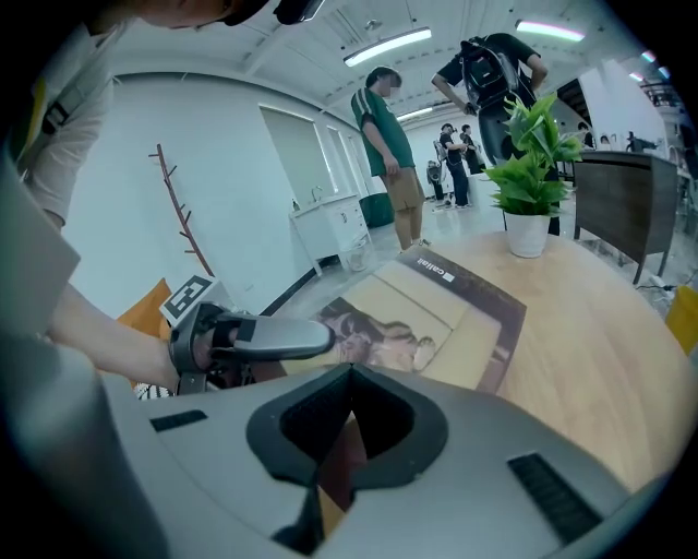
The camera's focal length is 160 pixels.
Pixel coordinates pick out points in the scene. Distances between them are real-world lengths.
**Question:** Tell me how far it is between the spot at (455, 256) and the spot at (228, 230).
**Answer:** 5.3ft

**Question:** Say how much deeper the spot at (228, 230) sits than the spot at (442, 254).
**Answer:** 2.6ft

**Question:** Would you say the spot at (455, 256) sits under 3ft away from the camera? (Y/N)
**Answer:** Y

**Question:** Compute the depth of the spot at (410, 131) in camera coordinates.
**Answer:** 12.5ft

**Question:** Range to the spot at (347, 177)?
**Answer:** 10.6ft

